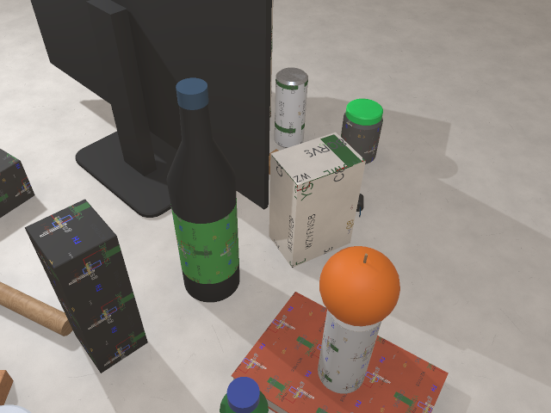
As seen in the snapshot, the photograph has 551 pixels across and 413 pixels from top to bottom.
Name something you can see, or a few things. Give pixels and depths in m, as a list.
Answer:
- box [313,197]: 0.635 m
- bottle [203,201]: 0.542 m

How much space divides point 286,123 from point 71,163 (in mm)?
371

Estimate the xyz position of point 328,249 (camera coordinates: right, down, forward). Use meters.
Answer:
(0.076, 0.062, 0.732)

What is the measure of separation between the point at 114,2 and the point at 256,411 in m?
0.534

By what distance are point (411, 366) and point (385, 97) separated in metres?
0.606

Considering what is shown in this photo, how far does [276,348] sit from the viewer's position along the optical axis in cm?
60.1

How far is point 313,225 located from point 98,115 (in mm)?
522

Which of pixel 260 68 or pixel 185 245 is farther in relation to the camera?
pixel 185 245

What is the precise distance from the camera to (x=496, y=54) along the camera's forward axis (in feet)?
3.850

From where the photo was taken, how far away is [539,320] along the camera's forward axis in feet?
2.172

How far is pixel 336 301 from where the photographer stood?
17.22 inches

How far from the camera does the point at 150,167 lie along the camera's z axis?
83.0cm

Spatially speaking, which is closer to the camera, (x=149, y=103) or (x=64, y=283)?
(x=64, y=283)

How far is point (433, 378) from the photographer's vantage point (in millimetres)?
579

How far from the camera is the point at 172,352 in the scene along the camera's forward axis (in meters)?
0.618

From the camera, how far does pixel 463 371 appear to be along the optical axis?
60.9 centimetres

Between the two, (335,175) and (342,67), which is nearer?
(335,175)

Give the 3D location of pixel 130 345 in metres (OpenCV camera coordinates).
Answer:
(-0.172, 0.165, 0.604)
